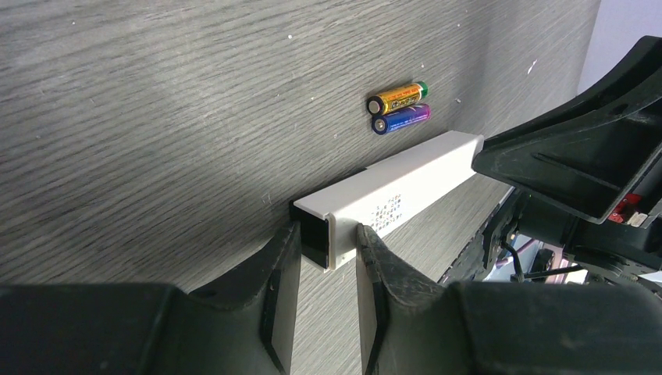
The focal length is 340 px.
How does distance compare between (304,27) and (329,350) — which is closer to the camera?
(304,27)

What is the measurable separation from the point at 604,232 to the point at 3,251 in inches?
18.86

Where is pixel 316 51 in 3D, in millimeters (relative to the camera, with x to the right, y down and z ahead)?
(-6, -54, 134)

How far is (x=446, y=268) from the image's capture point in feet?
1.101

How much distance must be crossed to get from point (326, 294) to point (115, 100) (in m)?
0.143

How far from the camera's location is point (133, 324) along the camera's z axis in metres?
0.032

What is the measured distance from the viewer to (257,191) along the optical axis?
0.134 metres

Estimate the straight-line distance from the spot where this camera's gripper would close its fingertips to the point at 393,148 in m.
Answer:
0.075

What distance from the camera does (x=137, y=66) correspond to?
9.1cm

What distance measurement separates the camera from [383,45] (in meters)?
0.164

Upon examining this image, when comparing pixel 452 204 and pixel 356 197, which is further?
pixel 452 204

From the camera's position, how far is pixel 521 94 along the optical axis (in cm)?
34.5

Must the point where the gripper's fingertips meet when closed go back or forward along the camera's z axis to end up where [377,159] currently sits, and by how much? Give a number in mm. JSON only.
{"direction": "forward", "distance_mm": 39}

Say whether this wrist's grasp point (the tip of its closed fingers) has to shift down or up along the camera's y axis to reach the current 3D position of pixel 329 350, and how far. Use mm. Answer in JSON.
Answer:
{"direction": "down", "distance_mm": 84}

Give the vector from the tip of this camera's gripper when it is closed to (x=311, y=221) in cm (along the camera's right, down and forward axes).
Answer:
(-0.5, -0.4, -0.8)

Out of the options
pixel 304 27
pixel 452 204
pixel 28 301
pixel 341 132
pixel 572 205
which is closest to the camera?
pixel 28 301

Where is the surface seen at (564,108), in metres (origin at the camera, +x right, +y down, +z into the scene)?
(0.150, -0.052, 0.215)

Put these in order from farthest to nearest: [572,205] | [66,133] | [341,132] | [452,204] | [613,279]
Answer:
[613,279] > [452,204] > [572,205] > [341,132] > [66,133]

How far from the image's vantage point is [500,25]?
0.257 metres

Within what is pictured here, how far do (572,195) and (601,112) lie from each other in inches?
2.08

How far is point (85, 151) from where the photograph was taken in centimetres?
8.8

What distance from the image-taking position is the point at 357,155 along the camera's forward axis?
0.569 feet

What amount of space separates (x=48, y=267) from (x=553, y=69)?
0.505 meters

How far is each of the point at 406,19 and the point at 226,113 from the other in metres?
0.110

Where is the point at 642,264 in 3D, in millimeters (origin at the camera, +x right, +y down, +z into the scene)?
(321, 78, 345)

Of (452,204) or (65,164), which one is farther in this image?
(452,204)
